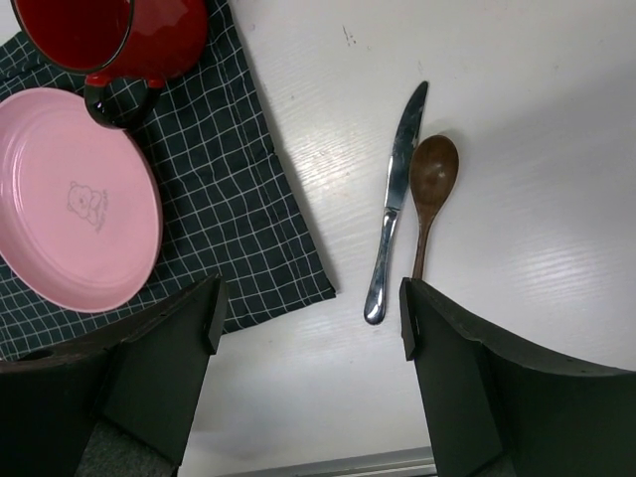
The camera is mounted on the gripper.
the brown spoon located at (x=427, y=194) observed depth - 271 millimeters
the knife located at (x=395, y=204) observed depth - 291 millimeters
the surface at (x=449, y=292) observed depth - 300 millimeters
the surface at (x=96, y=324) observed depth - 403 millimeters
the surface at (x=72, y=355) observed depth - 74 millimeters
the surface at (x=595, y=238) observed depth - 263 millimeters
